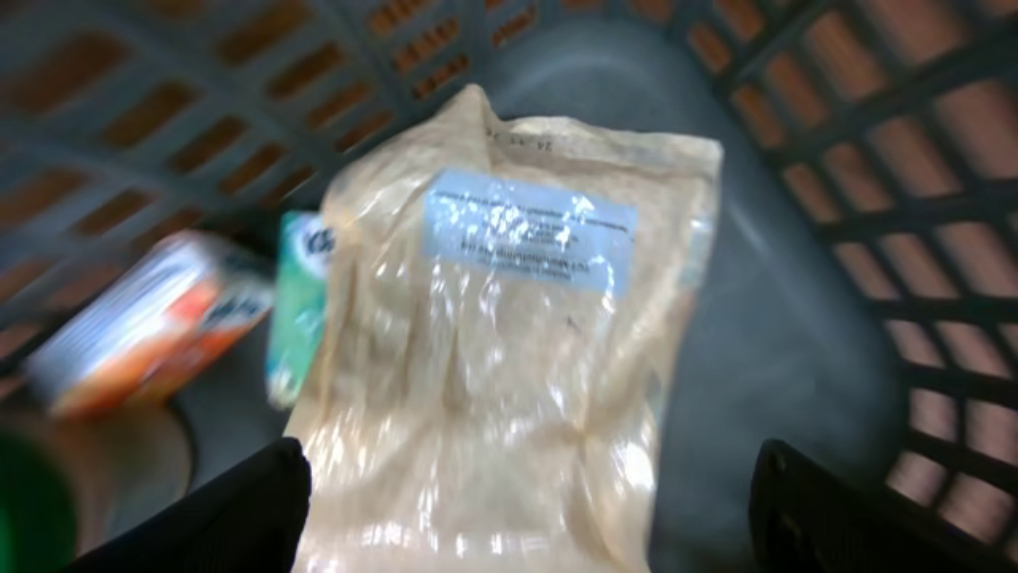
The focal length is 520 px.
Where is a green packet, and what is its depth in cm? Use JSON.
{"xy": [306, 237], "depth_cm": 19.0}
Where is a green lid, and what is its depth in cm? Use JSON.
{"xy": [37, 502], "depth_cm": 15.4}
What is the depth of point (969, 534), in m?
0.17
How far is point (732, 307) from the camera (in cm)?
21.5
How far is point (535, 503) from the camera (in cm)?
18.7
